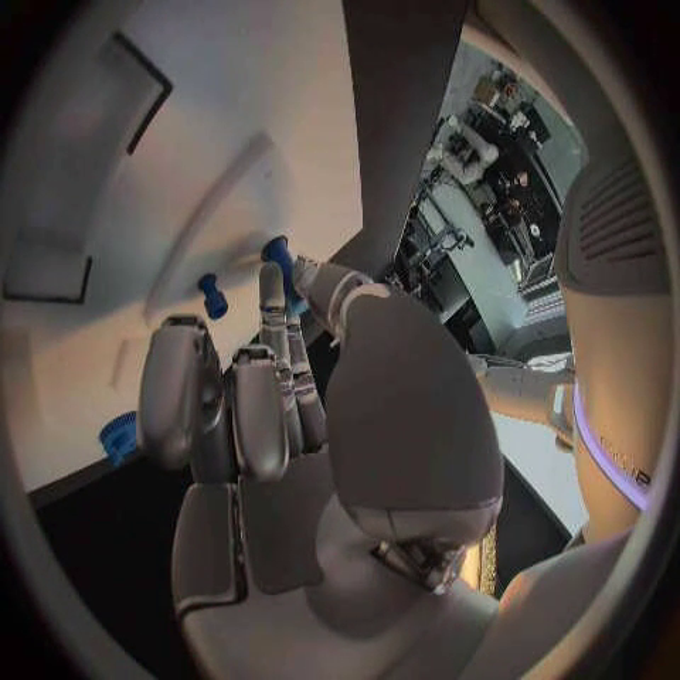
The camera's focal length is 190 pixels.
* **estimated depth of the blue peg at x=214, y=296 (metres):** 0.097
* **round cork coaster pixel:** No round cork coaster in this image.
* **extra camera distance point x=282, y=221 compared to point x=179, y=285 (metres):** 0.029
* **range point x=387, y=197 to point x=286, y=177 (metres):** 0.150
